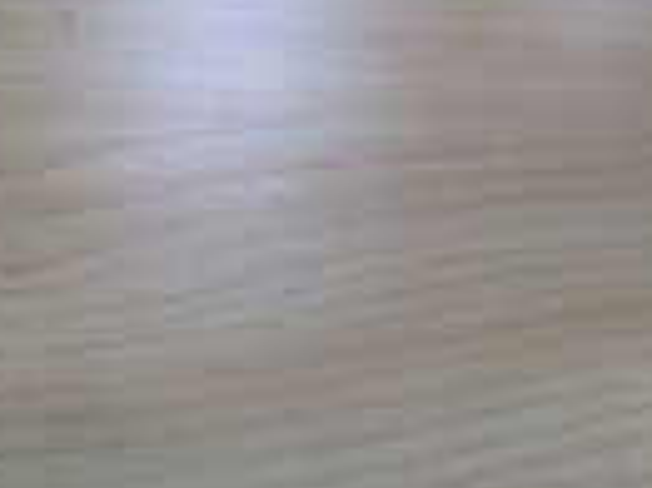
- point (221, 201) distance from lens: 0.201 m.
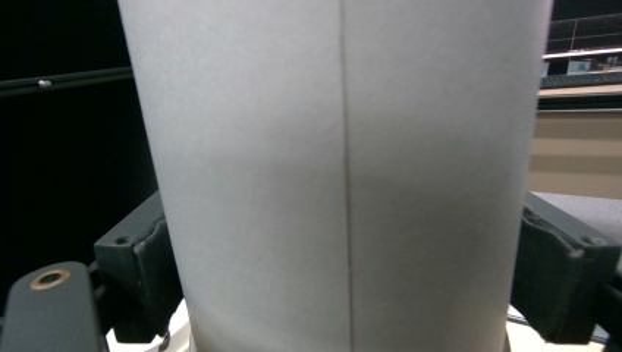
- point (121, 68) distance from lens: 1.063 m.
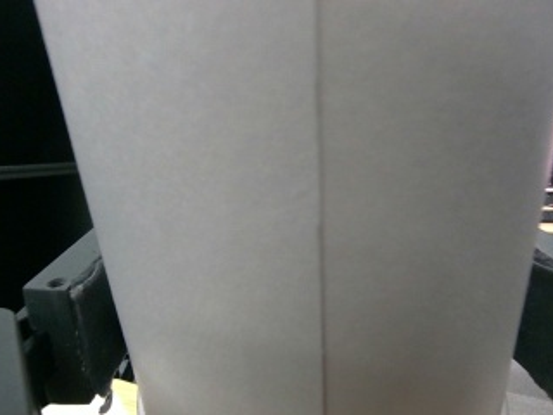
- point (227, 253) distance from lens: 0.048 m.
